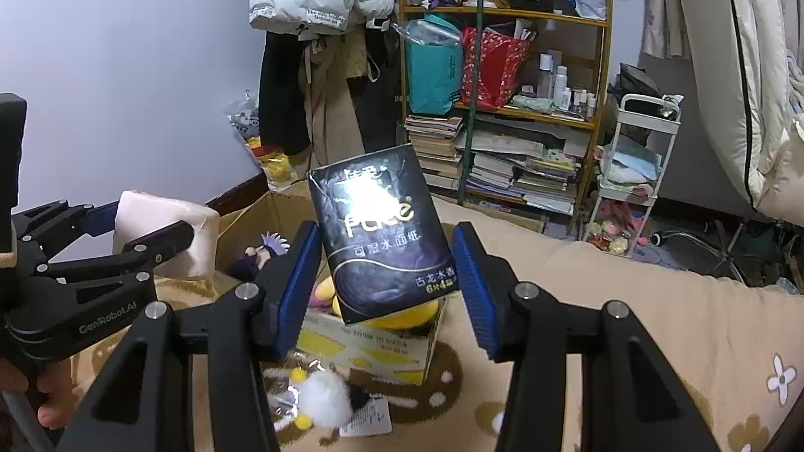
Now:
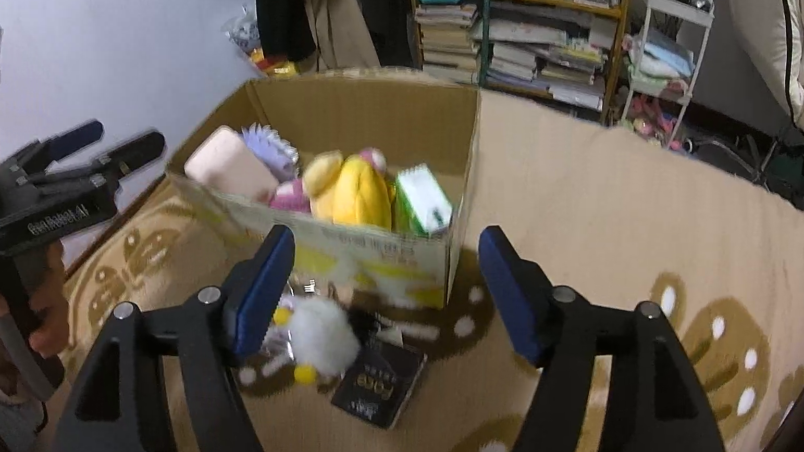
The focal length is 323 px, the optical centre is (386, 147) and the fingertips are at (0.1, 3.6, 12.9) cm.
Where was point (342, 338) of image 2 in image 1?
[342, 400]
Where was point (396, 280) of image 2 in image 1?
[388, 363]
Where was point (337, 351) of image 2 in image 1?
[337, 410]
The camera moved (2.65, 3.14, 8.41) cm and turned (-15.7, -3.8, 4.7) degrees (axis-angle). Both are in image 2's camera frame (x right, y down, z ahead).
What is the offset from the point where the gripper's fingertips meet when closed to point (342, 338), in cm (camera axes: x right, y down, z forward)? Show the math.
Match in image 1: (342, 400)
Lens distortion: too large to triangulate
Depth ≈ 19.0 cm
Right of the camera ≈ -3.0 cm
Down from the camera ≈ 13.0 cm
Offset = (right, down, depth) - fingertips = (-3.0, 13.0, 19.0) - (0.1, 3.6, 12.9) = (-3.1, 9.4, 6.1) cm
Would the fingertips close on that exact spot? no
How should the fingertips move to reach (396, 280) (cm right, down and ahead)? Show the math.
Match in image 1: (388, 363)
Lens distortion: too large to triangulate
Depth ≈ 21.0 cm
Right of the camera ≈ 0.7 cm
Down from the camera ≈ 9.3 cm
Offset = (right, down, depth) - fingertips = (0.7, 9.3, 21.0) - (0.1, 3.6, 12.9) = (0.6, 5.7, 8.1) cm
Would the fingertips close on that exact spot? no
